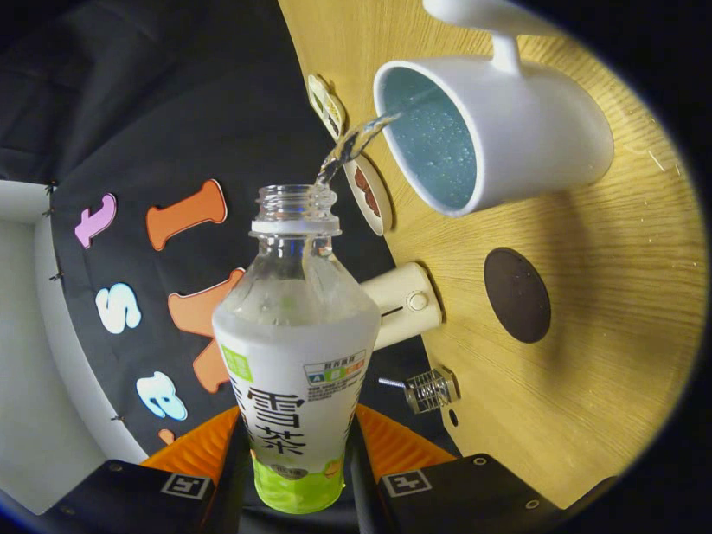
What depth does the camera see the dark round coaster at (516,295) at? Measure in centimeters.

21.4 centimeters, roughly.

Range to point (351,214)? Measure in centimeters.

69.5 centimeters or so.

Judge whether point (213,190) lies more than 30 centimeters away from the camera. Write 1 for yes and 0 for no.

1

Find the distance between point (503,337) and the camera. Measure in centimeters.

Approximately 26.0 centimeters.

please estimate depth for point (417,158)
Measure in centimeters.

I'd estimate 11.7 centimeters.

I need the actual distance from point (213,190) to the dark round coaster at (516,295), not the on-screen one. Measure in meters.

They're about 0.767 meters apart.

